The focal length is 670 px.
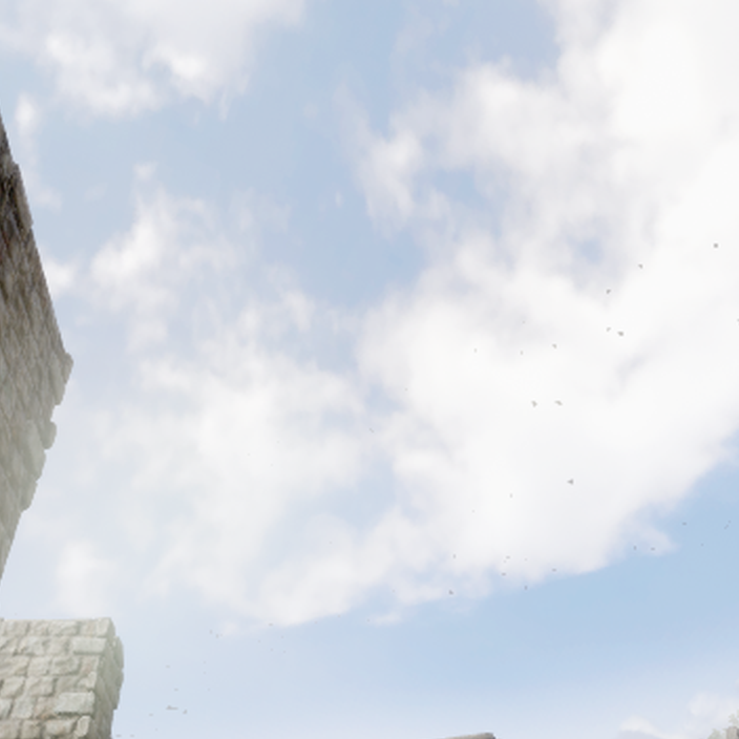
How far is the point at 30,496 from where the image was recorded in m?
7.51

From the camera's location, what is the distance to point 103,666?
508 inches

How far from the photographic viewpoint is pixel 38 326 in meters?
7.97

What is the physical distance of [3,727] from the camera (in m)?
11.7

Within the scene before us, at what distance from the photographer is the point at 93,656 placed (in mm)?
12884

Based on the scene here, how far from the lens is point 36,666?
12.6 meters

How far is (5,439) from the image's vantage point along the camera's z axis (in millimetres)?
6925

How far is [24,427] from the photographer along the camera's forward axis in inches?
294

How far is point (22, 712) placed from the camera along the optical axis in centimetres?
1193
